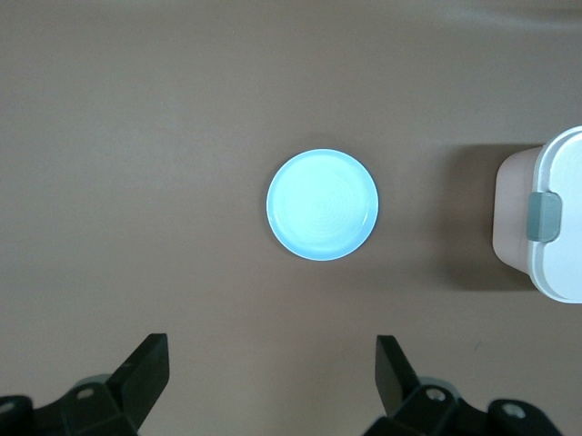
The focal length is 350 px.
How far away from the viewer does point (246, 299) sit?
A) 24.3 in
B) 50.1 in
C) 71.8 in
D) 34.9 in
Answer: A
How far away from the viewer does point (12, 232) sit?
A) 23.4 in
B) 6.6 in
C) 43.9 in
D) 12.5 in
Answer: A
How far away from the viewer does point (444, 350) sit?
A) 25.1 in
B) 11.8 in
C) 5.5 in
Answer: A
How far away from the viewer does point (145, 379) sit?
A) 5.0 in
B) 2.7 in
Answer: A
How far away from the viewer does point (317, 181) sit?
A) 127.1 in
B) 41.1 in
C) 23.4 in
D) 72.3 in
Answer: C
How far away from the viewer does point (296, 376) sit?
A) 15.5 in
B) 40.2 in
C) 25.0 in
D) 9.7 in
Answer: C
